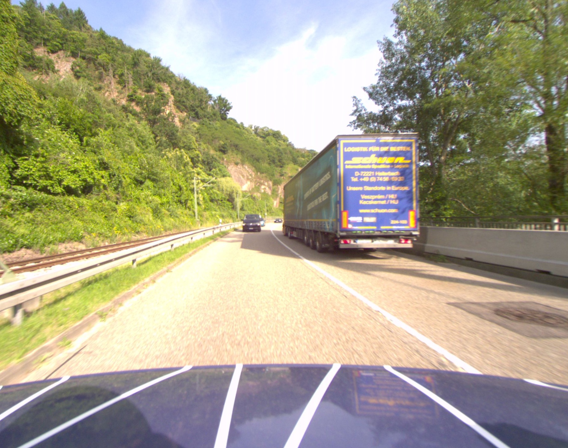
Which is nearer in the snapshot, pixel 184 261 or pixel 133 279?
pixel 133 279

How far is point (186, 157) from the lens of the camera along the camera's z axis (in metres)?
53.9

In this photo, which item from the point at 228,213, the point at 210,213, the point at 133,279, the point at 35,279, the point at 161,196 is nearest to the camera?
the point at 133,279

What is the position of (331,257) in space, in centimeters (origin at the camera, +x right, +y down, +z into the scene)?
(164, 121, 1095)

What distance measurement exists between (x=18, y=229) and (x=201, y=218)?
3264 cm

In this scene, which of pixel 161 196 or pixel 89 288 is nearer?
pixel 89 288

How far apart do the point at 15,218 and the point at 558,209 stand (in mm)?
19537

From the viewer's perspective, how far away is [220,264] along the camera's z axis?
32.9 ft

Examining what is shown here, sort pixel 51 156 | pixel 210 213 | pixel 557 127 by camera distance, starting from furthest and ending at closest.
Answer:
pixel 210 213
pixel 51 156
pixel 557 127

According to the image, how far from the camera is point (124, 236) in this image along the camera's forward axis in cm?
1893

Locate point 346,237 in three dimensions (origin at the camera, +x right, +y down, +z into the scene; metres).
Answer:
(1.75, 0.39, 8.84)

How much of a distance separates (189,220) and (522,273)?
1378 inches

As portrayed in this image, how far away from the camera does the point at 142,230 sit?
22.0 metres

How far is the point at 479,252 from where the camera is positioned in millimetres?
8780

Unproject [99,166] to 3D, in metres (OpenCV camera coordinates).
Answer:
(-16.62, -5.16, 23.57)

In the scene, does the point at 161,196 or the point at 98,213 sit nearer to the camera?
the point at 98,213

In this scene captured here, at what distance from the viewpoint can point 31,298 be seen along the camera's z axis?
11.8 ft

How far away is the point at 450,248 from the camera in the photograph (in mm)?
9849

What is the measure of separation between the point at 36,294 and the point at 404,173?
854 cm

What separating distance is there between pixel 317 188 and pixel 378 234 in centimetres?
422

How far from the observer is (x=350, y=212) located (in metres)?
8.37

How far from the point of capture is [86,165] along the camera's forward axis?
61.3 feet

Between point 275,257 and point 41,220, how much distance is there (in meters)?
11.8
